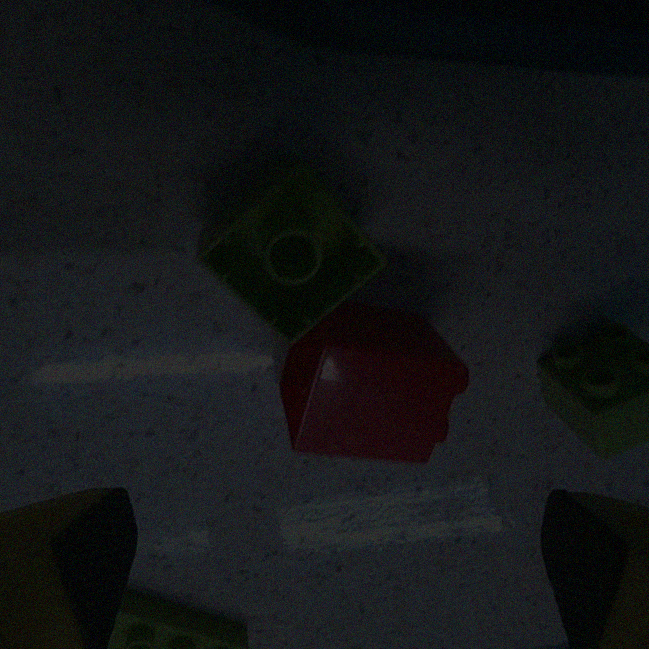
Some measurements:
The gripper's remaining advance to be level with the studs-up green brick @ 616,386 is 6.0 centimetres.
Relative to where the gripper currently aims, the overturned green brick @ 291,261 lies 1.2 centimetres left and 2.9 centimetres up.
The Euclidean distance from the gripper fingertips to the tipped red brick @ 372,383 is 4.2 centimetres.
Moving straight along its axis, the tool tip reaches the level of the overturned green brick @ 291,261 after 5.0 centimetres.
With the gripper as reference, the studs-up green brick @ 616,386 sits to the right.
